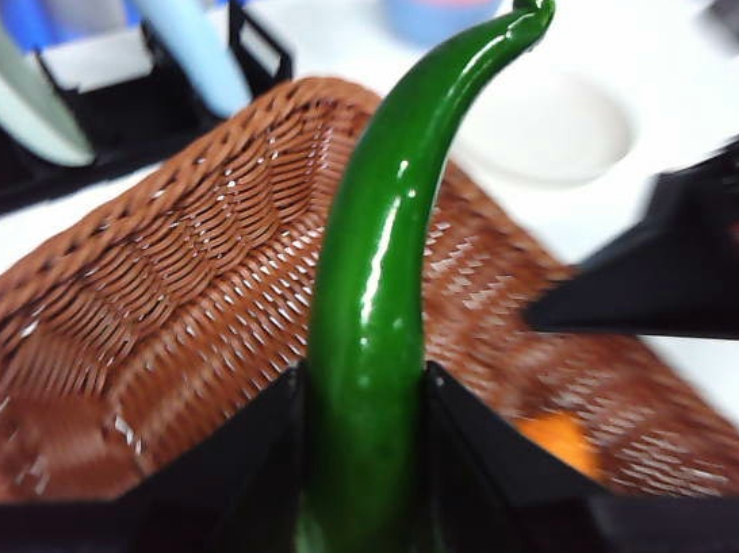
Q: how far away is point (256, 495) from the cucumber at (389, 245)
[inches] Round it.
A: 2 inches
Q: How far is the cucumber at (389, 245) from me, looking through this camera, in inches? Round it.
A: 5 inches
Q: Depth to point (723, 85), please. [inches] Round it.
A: 28 inches
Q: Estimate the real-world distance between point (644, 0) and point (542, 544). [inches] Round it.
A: 38 inches
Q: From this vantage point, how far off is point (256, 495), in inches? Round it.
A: 4 inches
